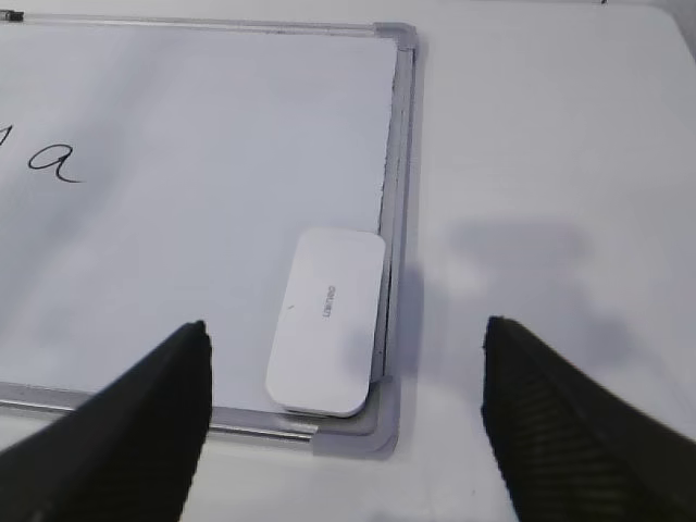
Input: the eraser how wide
Output: 6cm
Input: Depth reading at the eraser?
Output: 33cm
